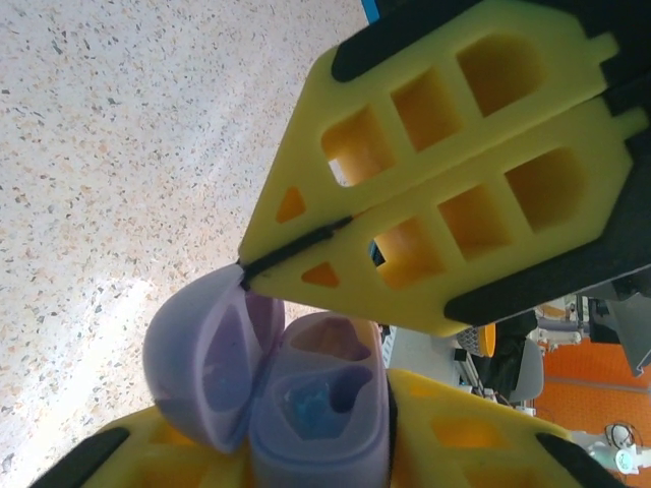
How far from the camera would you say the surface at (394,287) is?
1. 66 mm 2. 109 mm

1. 66 mm

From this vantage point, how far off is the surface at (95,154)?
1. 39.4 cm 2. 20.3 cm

2. 20.3 cm

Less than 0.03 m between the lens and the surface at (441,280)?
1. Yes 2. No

2. No

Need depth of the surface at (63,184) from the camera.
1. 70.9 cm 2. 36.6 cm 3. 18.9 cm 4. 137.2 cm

3. 18.9 cm

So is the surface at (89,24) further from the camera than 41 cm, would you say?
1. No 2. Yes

1. No

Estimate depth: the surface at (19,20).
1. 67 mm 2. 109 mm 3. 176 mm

3. 176 mm

